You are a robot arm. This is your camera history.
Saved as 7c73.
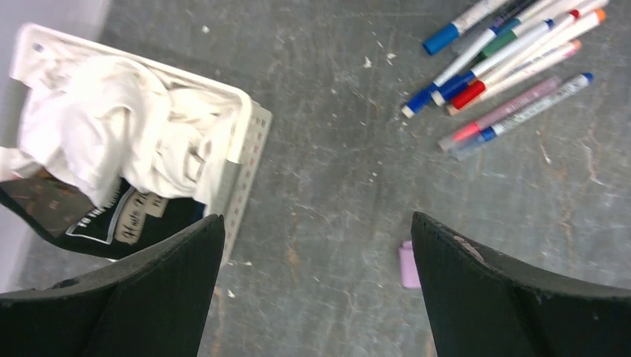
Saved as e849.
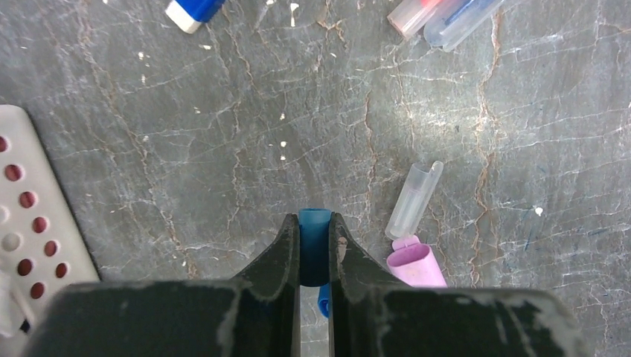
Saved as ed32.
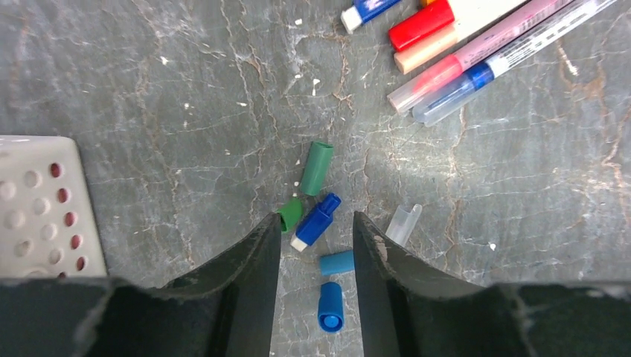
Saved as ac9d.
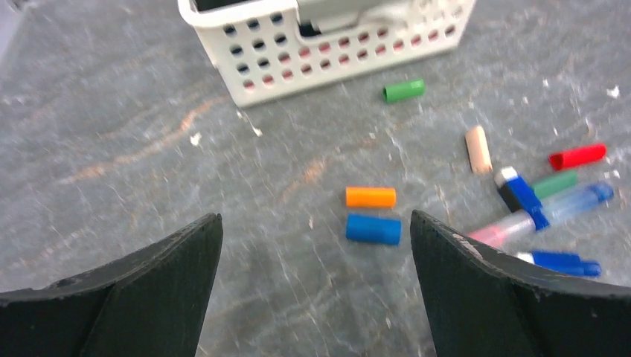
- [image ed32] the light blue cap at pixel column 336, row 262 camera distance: 0.20 meters
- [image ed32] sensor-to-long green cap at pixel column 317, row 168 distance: 0.18 meters
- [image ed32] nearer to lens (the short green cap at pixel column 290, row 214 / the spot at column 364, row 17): the spot at column 364, row 17
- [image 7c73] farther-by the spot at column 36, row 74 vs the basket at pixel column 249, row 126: 0.05 meters
